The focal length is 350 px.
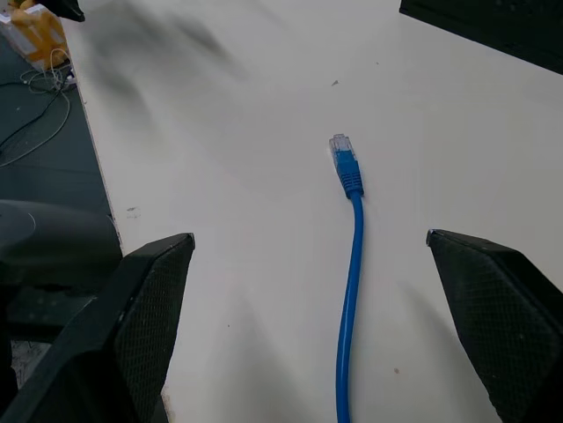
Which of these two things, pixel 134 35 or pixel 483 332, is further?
pixel 134 35

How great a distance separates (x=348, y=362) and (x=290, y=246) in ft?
0.198

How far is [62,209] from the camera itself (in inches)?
15.19

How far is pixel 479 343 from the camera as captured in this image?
0.077 m

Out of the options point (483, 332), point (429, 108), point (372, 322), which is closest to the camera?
point (483, 332)

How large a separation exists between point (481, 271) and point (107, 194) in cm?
19.6

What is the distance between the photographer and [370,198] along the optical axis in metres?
0.188

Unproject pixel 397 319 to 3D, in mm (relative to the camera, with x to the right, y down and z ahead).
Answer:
(52, 46, 149)

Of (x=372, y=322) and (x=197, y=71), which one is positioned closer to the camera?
(x=372, y=322)

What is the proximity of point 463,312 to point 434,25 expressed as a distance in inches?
10.79

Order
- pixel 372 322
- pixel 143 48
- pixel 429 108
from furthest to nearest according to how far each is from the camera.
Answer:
1. pixel 143 48
2. pixel 429 108
3. pixel 372 322

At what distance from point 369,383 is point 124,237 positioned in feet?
0.461

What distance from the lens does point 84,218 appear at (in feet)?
1.296

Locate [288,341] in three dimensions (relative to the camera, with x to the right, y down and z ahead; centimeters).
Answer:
(0.5, 5.6, 14.9)

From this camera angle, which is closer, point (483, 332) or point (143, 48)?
point (483, 332)

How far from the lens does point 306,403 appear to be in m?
0.135

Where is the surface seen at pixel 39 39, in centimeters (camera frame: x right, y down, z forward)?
(-86.9, -63.0, 124.6)

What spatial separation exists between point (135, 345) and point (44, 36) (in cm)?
159.2

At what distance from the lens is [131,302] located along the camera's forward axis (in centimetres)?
6.3

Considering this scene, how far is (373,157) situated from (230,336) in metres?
0.128

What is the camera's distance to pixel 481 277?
76mm

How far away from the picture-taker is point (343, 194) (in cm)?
19.1

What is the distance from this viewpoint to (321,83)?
0.246 meters
